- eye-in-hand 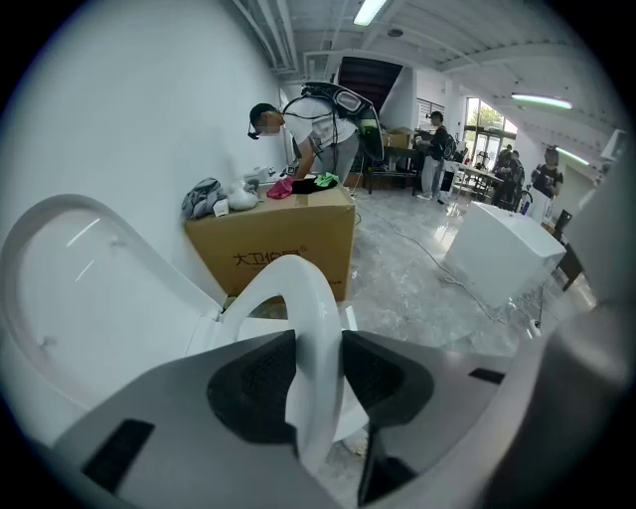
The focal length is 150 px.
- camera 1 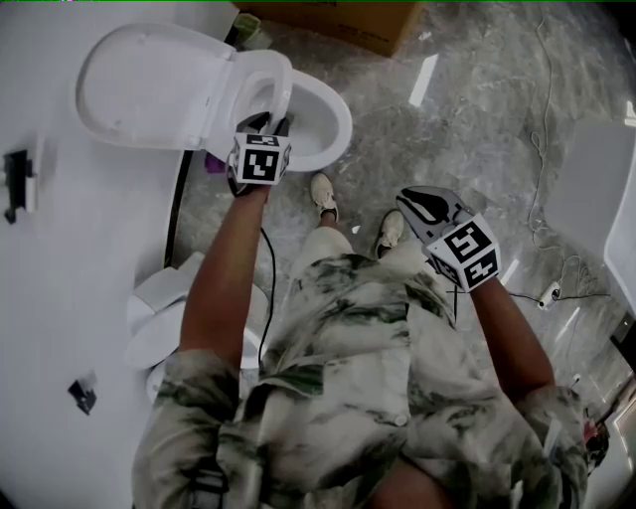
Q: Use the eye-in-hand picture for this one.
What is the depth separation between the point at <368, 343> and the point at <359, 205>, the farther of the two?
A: Depth difference is 229.5 cm.
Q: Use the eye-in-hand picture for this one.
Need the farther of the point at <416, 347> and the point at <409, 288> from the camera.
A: The point at <409, 288> is deeper.
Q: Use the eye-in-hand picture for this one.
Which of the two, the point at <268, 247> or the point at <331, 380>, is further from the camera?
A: Probably the point at <268, 247>.
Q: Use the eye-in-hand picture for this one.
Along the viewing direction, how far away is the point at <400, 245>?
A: Depth: 150.5 cm.
